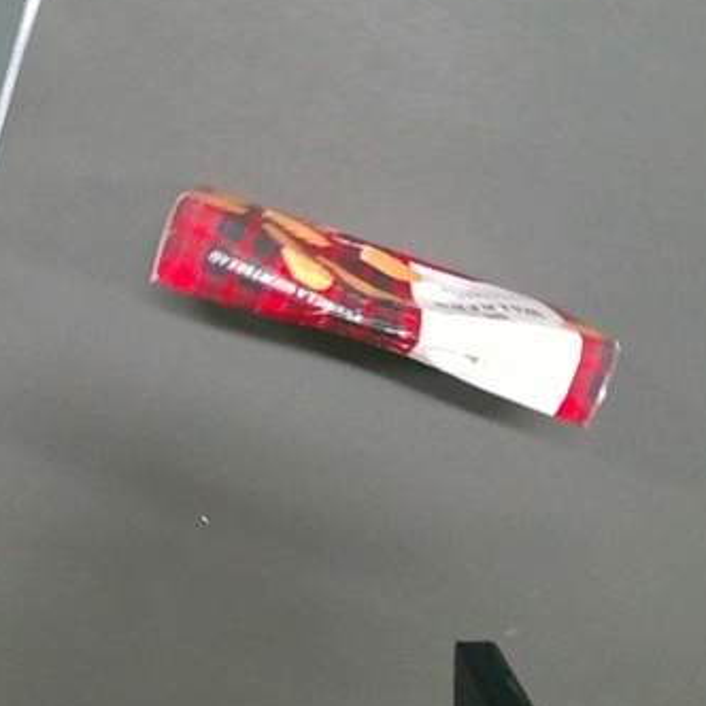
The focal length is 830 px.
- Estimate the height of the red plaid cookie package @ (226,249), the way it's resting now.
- Its top is 11.5 centimetres up.
